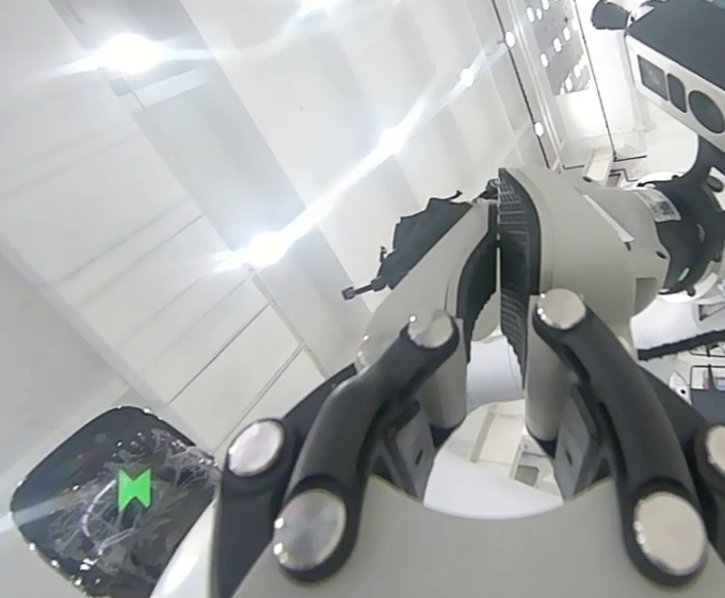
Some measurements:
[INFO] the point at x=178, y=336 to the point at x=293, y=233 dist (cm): 147.9
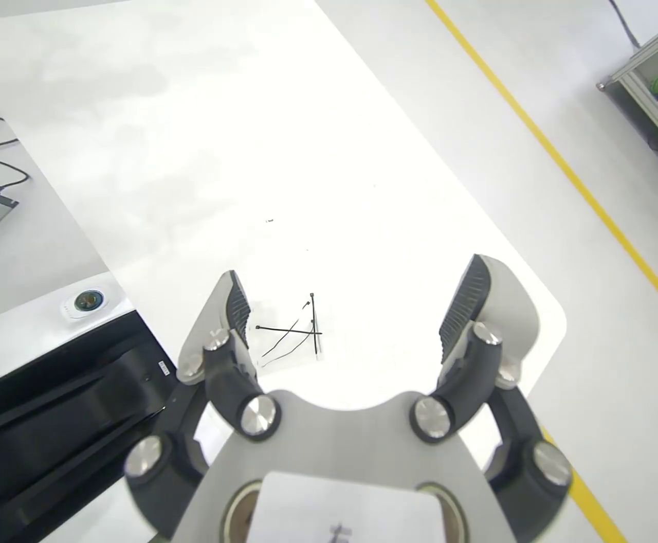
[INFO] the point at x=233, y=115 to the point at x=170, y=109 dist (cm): 9.4
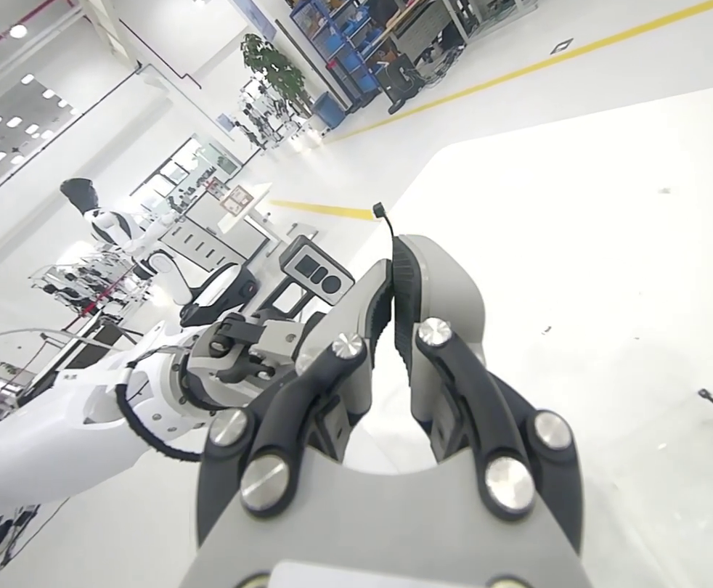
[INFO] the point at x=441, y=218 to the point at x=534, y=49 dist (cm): 267.5
